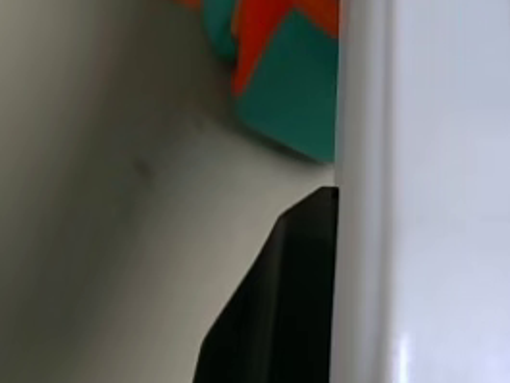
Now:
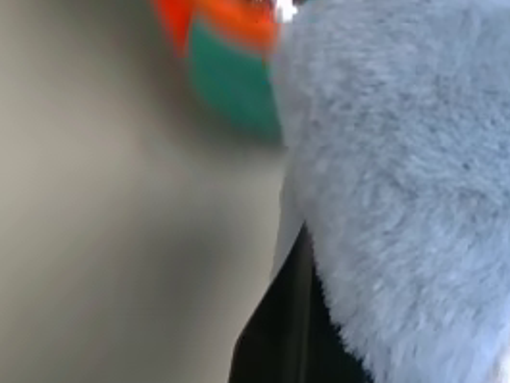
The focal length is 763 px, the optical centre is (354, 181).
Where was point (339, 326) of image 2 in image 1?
moved
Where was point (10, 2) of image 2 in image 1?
out of view
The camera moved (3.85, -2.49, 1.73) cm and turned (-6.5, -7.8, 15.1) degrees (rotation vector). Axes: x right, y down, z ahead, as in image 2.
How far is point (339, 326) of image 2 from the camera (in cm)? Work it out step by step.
In image 1: it moved, so can't triangulate
Depth by eye: about 9.1 cm
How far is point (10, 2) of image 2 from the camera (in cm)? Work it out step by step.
In image 1: out of view, so can't triangulate
Depth by eye: about 29.4 cm
